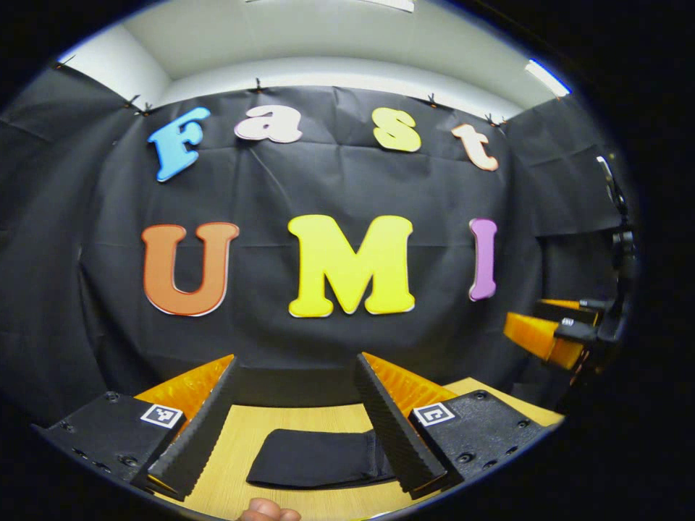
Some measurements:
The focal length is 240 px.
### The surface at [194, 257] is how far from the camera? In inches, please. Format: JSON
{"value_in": 21.0}

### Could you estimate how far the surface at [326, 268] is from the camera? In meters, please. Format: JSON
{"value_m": 0.592}

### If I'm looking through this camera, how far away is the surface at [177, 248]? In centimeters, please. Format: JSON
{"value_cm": 52.0}

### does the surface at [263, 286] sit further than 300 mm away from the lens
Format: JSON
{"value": true}

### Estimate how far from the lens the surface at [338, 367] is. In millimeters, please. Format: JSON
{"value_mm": 597}

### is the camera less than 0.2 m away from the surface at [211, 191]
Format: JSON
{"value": false}

